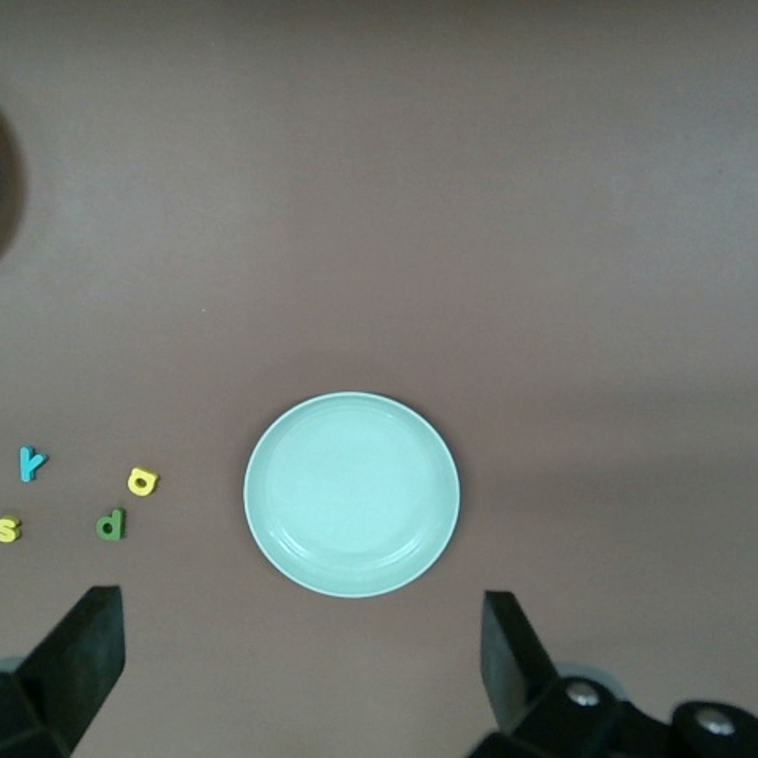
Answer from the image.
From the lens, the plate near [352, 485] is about 58.3 cm away.
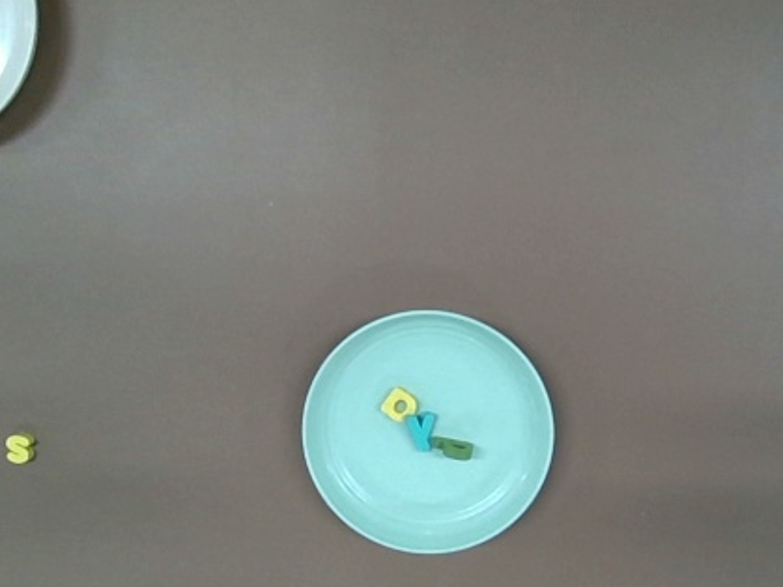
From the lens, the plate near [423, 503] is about 60.3 cm away.
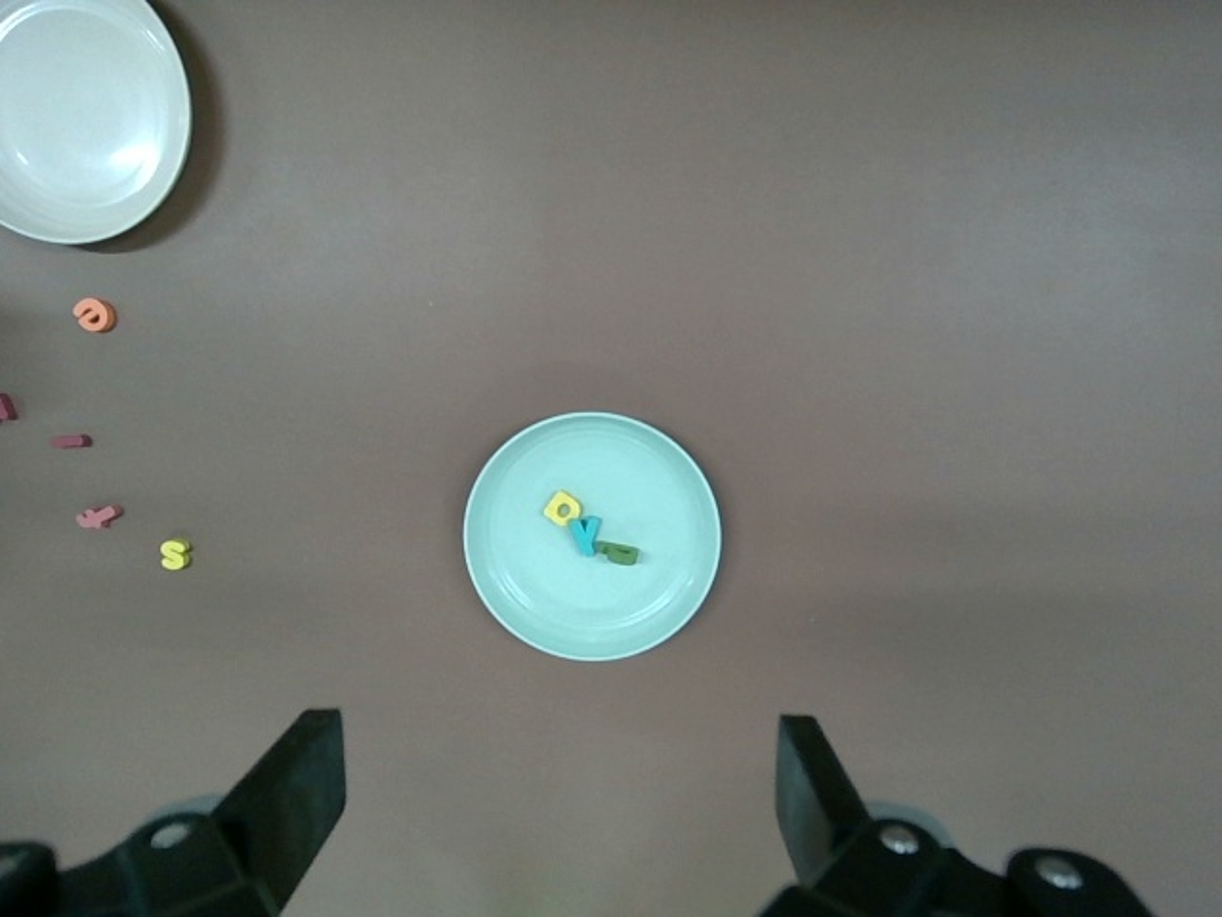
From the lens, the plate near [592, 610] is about 60.3 cm away.
